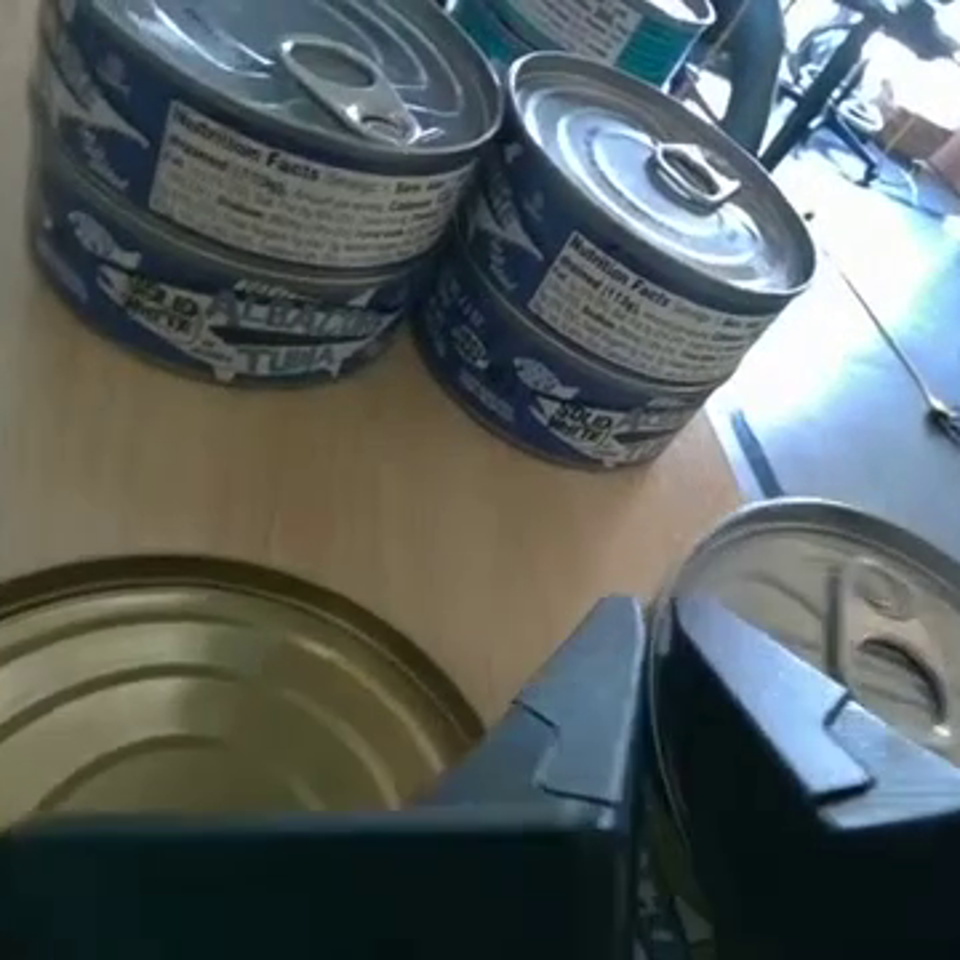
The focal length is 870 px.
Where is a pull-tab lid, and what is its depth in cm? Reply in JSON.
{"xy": [652, 161], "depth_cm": 21.3}
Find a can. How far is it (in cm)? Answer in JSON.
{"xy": [284, 121], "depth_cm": 14.3}
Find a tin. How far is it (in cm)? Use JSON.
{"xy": [638, 236], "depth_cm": 18.3}
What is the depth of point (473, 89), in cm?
18.2
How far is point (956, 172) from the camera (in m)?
4.110
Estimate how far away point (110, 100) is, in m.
0.143
